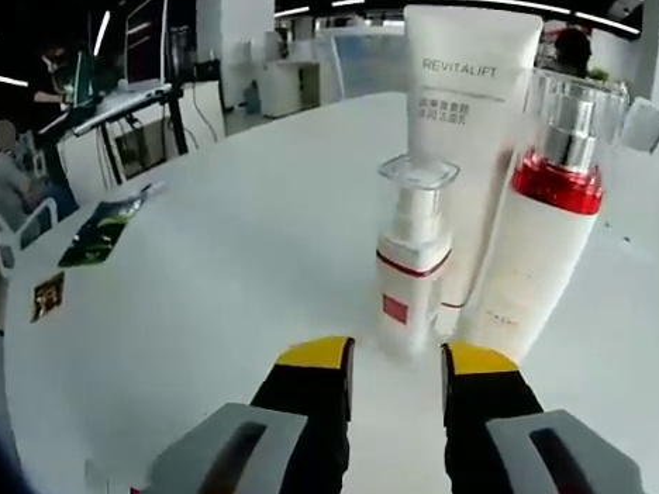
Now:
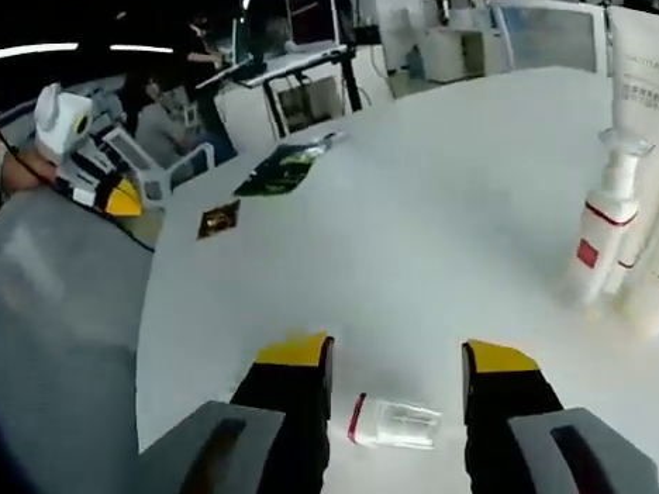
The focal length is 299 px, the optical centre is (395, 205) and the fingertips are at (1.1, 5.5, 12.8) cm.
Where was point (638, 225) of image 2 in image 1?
[458, 262]
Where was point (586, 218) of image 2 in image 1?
[383, 271]
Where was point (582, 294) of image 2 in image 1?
[405, 347]
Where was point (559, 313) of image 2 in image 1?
[387, 365]
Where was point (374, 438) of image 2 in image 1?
out of view
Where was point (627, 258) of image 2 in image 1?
[453, 298]
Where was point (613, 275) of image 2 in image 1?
[440, 319]
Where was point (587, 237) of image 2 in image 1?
[389, 291]
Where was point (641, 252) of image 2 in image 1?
[471, 289]
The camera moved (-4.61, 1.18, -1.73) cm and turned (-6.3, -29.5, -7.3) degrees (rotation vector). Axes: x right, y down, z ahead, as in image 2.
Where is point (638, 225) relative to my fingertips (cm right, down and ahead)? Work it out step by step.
In image 1: (458, 262)
Lens distortion: too large to triangulate
Depth by eye ≈ 13.4 cm
Right of the camera ≈ 14.5 cm
Down from the camera ≈ 1.2 cm
Offset = (right, down, depth) − fingertips = (14.5, 1.2, 13.4) − (1.1, 5.5, 12.8) = (13.4, -4.3, 0.6) cm
Between the fingers? no
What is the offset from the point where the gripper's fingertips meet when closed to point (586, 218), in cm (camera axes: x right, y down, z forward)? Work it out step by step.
In image 1: (383, 271)
Lens distortion: too large to triangulate
Depth by eye ≈ 14.1 cm
Right of the camera ≈ 10.6 cm
Down from the camera ≈ 0.7 cm
Offset = (right, down, depth) − fingertips = (10.6, 0.7, 14.1) − (1.1, 5.5, 12.8) = (9.5, -4.8, 1.3) cm
Between the fingers? no
